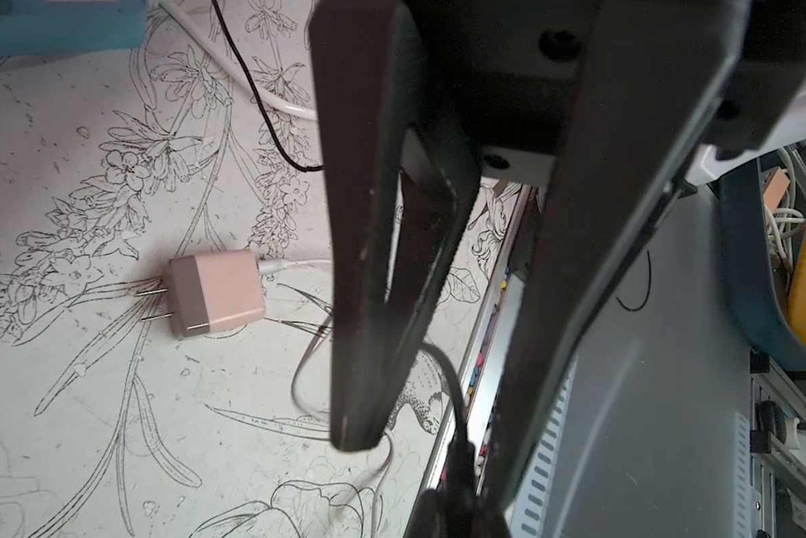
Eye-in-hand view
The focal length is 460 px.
If this photo were printed on thin paper and viewed from the back against a light, which side would the power strip located at (x=79, y=6) be on, left or right?
Answer:
right
Which way should the camera pan to bring the power strip located at (x=79, y=6) to the middle of the frame: left or right?
Answer:
left
